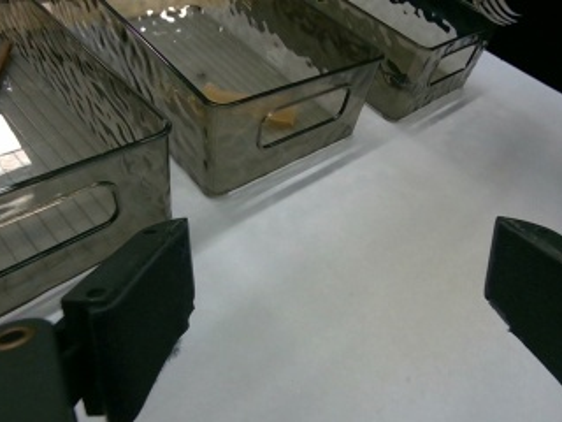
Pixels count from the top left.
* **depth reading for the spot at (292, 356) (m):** 0.203
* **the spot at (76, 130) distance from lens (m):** 0.280
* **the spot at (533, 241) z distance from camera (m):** 0.078
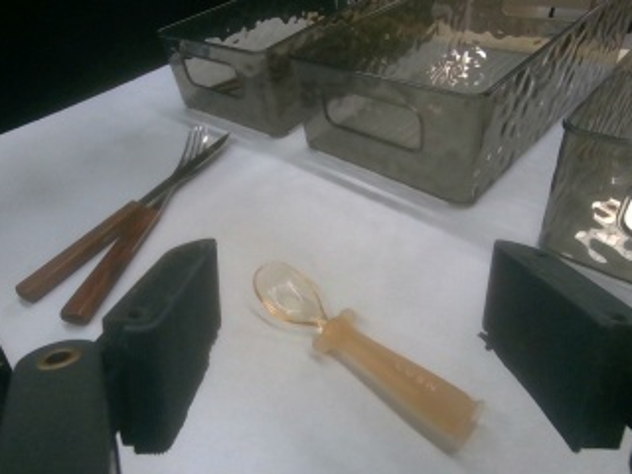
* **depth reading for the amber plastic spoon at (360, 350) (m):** 0.200
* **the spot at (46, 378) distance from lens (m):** 0.060
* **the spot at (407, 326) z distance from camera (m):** 0.217
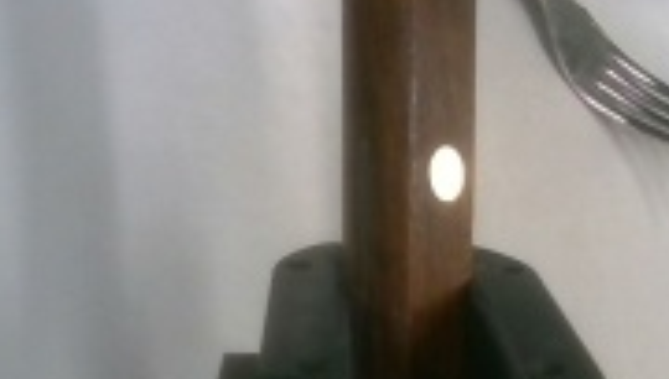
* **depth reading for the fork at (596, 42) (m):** 0.222
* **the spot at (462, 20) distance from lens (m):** 0.080
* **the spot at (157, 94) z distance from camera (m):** 0.151
